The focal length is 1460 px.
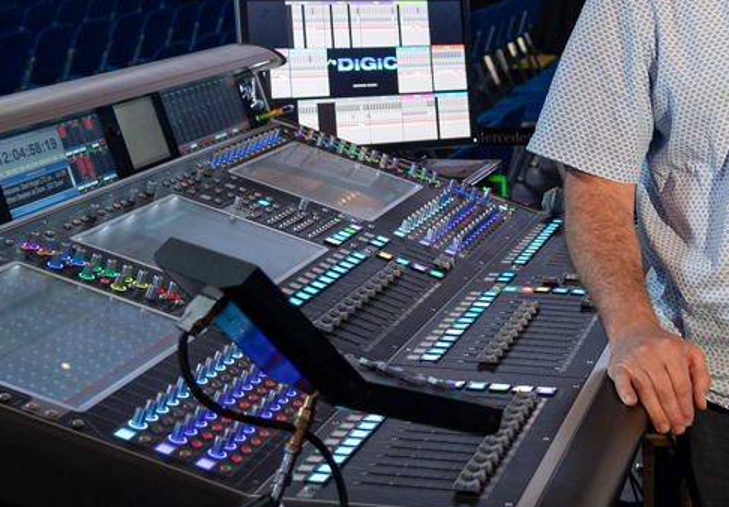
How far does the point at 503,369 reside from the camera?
1.74 meters

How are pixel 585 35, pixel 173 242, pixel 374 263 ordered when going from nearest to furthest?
pixel 173 242 < pixel 585 35 < pixel 374 263

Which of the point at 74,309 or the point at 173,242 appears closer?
the point at 173,242

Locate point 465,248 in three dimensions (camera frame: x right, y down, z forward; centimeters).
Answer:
(16, -1, 227)

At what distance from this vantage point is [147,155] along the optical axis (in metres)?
2.08

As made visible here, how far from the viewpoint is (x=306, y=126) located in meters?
2.74

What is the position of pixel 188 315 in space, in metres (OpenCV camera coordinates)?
(-0.14, 0.05, 1.21)

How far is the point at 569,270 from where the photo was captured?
2.19 meters

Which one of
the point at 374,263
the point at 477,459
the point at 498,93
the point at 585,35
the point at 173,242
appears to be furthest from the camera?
the point at 498,93

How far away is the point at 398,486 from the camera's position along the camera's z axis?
1.41 metres

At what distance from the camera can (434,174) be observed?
261 cm

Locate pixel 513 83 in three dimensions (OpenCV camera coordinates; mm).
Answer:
(884, -1009, 8575)

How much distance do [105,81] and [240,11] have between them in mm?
992

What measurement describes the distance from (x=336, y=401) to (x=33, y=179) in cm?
74

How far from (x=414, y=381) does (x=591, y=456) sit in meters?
0.26

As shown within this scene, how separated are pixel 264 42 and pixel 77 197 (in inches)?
49.8

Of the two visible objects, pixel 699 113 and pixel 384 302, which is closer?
pixel 699 113

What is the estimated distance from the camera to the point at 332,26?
10.1 feet

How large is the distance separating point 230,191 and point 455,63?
121 cm

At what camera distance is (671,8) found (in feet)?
5.41

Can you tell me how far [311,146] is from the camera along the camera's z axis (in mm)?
2471

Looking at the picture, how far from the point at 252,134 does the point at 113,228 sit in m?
0.61

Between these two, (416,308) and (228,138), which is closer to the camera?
(416,308)
